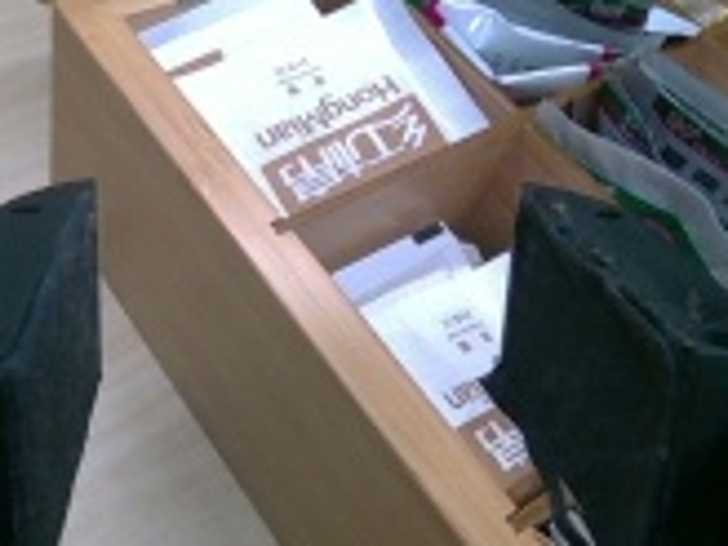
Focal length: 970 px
1. Quick one: depth of the spot at (15,95) in centimetres?
28.9 centimetres.
2. Find how much deeper the spot at (415,286) is than the spot at (725,295) in this image. Give it in centimetres.
13.5 centimetres.
3. Say which is nearer to the lens: the spot at (637,264) or the spot at (321,508).
The spot at (637,264).
4. Which of the spot at (299,68) and the spot at (668,446) is at the front, depth-wise?
The spot at (668,446).
5. Could you tell me how far apart the spot at (415,286) and the spot at (321,508) really are in centimetres?
5.3 centimetres.
